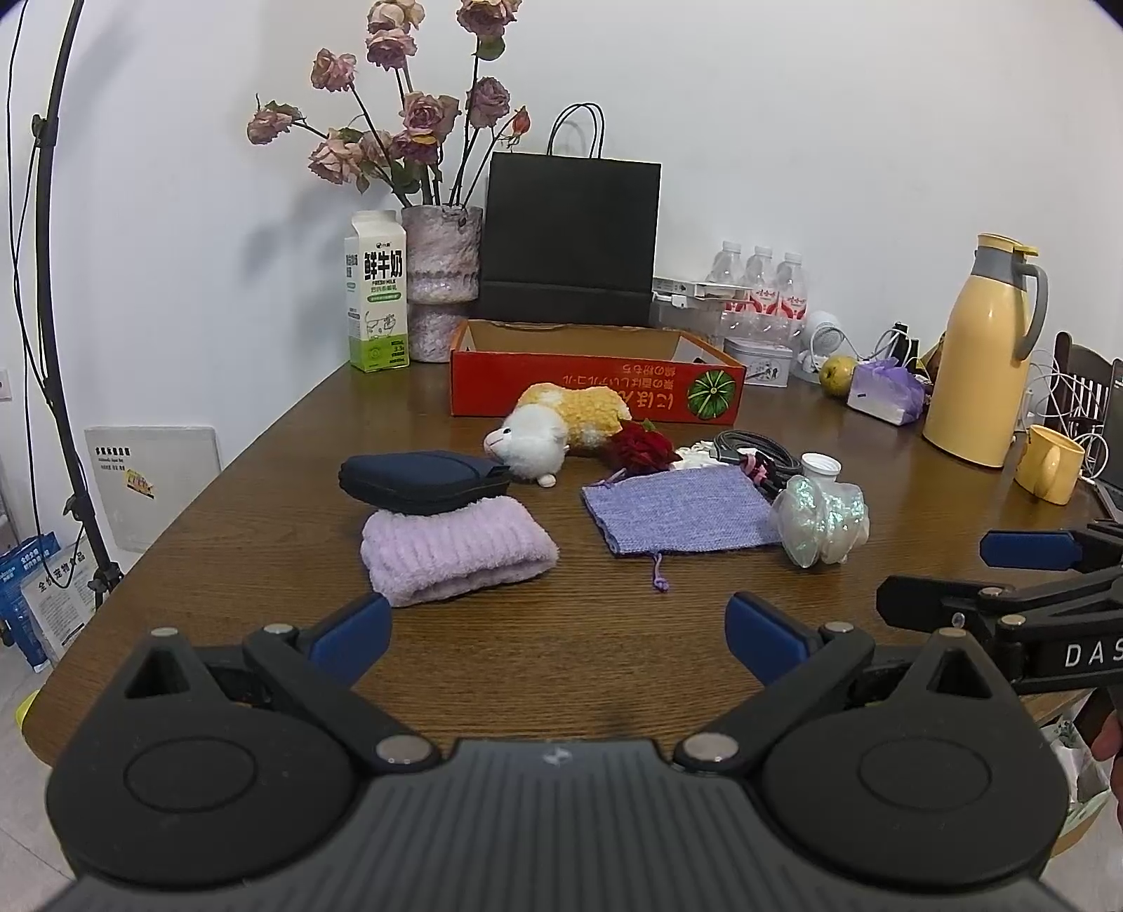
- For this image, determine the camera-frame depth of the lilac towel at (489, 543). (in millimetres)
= 274
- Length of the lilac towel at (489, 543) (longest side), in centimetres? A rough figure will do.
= 10
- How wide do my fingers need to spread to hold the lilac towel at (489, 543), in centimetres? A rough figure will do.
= 4
